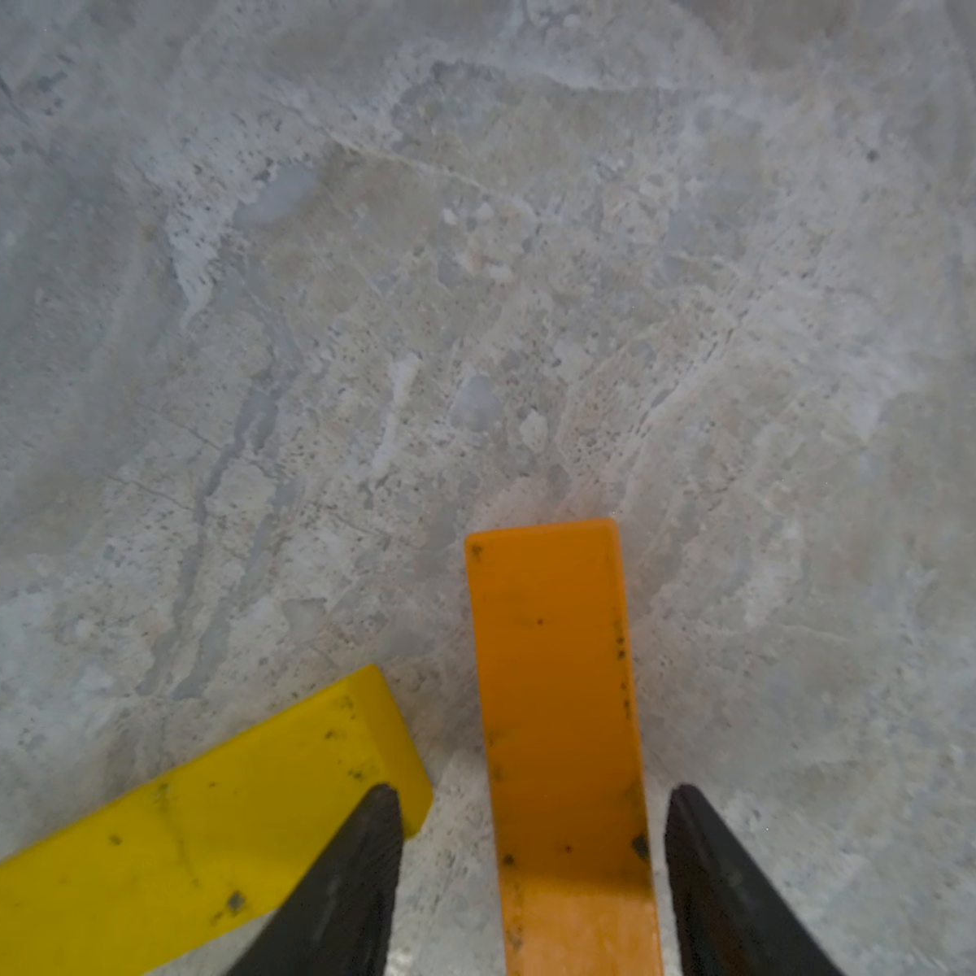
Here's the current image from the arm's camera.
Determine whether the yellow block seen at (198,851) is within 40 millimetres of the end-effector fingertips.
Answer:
No
